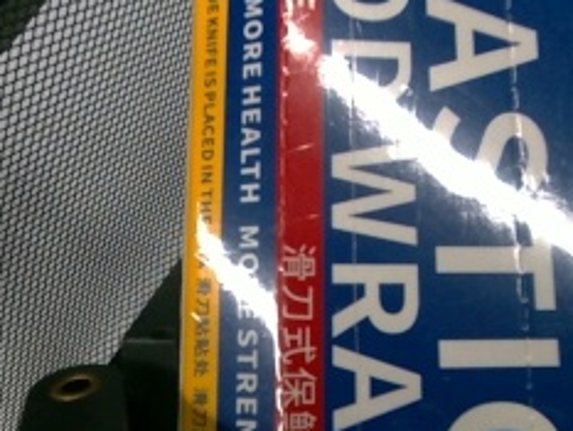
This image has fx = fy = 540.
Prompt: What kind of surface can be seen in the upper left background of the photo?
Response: It is a pale mesh surface with a fine dark grid pattern.

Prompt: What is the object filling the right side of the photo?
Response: A shiny blue package with white lettering

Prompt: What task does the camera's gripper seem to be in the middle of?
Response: Possibly picking up or handling a packaged item

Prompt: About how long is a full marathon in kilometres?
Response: About 42 kilometres

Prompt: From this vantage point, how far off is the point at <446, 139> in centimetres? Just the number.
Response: 7.8

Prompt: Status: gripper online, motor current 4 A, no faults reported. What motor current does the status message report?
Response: 4 A

